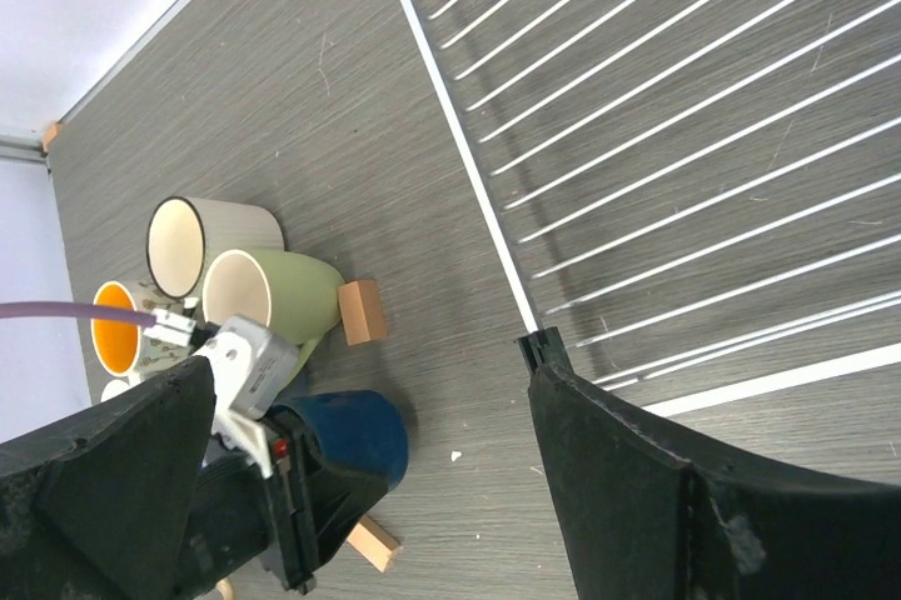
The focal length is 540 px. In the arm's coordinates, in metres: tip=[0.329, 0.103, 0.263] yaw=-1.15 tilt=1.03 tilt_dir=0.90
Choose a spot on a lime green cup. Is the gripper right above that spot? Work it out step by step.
Lime green cup: pixel (284, 294)
Going straight down, the gripper lands at: (609, 329)
Offset right in the image ≈ -0.207 m
Offset up in the image ≈ 0.024 m
Image right, in the arm's axes = (cos(yaw), sin(yaw)) = (cos(-1.15), sin(-1.15)) = (0.408, -0.913)
Image up, in the arm's axes = (-sin(yaw), cos(yaw)) = (0.913, 0.408)
Move = offset right × image right + offset up × image up = -0.207 × (0.408, -0.913) + 0.024 × (0.913, 0.408) = (-0.063, 0.199) m
Goal = tip + move = (0.329, 0.103) + (-0.063, 0.199) = (0.266, 0.302) m
Length of the move = √((-0.063)² + 0.199²) = 0.209 m
Lined up (within 0.02 m)? 0.209 ≥ 0.02, so no
